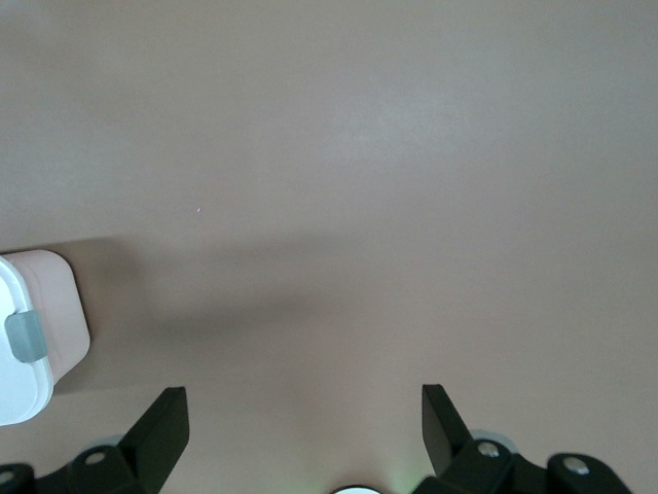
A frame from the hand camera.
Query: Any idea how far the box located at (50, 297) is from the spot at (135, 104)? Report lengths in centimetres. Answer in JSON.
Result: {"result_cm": 30.6}
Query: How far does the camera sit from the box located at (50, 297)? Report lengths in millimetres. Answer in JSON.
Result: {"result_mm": 558}
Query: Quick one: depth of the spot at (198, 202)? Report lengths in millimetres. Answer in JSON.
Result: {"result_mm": 618}
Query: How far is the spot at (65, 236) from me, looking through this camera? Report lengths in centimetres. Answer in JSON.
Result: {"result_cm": 63.3}
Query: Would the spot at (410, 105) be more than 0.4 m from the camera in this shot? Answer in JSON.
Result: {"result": true}
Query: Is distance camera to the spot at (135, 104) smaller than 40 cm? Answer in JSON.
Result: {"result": false}
